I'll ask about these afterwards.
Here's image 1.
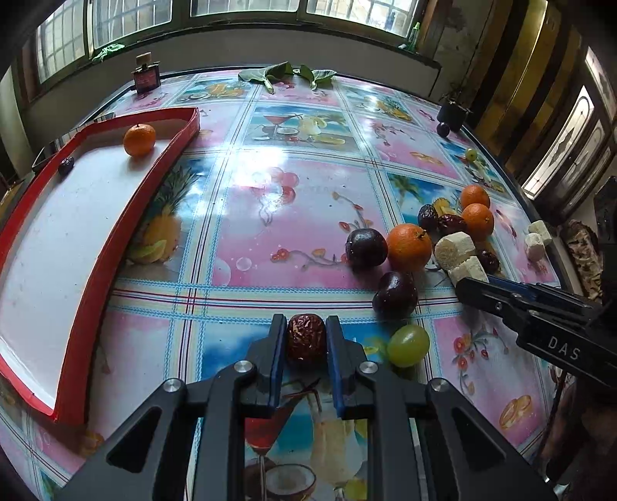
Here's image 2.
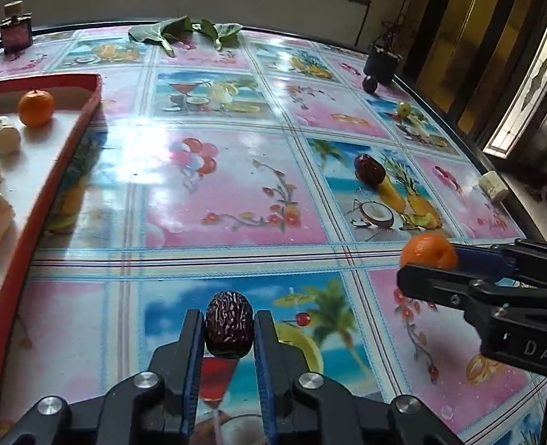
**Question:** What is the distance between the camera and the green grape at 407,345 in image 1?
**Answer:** 113 mm

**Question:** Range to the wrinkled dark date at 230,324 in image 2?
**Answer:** 115 mm

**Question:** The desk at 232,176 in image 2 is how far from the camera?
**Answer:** 243 mm

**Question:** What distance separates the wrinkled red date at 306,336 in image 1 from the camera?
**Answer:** 111 mm

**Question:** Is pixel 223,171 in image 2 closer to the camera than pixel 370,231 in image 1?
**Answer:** no

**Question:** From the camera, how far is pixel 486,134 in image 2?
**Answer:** 2116 mm

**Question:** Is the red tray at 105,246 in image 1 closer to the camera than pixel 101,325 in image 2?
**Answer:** yes

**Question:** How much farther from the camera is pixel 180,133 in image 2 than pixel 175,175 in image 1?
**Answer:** 85 mm

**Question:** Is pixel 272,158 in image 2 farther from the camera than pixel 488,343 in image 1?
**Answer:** yes

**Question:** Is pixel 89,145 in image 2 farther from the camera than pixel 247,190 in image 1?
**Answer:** yes

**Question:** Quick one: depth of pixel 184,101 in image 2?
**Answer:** 303 mm

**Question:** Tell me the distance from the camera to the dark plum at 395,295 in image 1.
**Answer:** 127 mm

